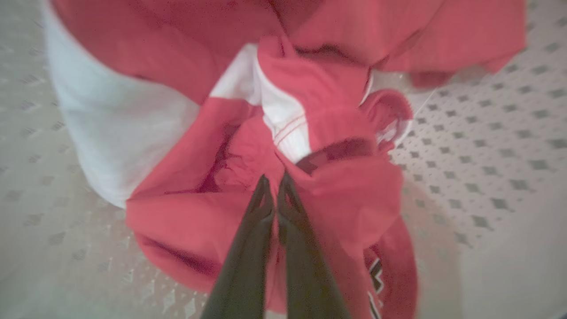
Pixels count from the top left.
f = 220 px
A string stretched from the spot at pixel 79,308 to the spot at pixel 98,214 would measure 2.0 inches.
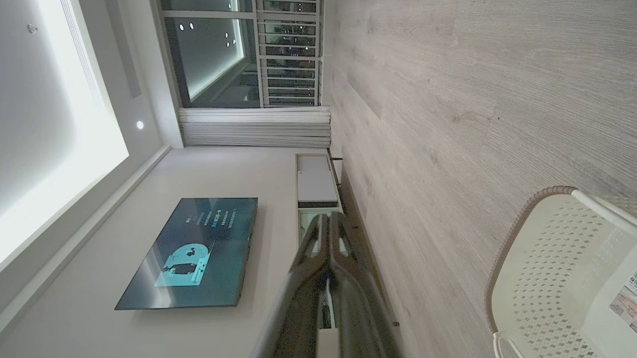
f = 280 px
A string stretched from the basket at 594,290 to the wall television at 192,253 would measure 89.9 inches.
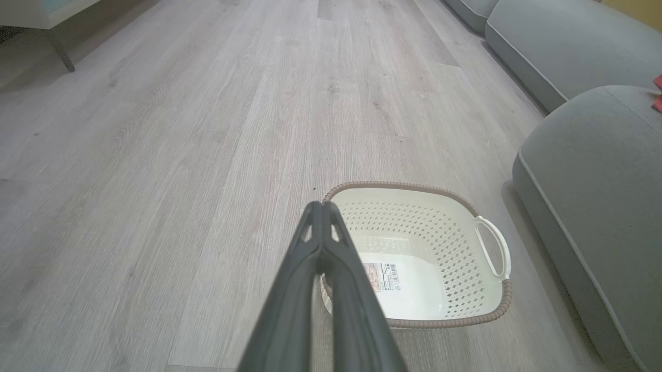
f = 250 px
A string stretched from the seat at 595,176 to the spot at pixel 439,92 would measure 27.8 inches.
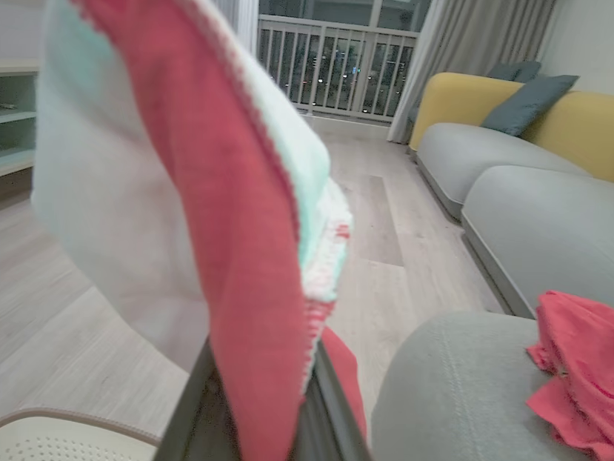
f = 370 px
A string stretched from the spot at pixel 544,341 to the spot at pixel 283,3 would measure 176.0 inches.
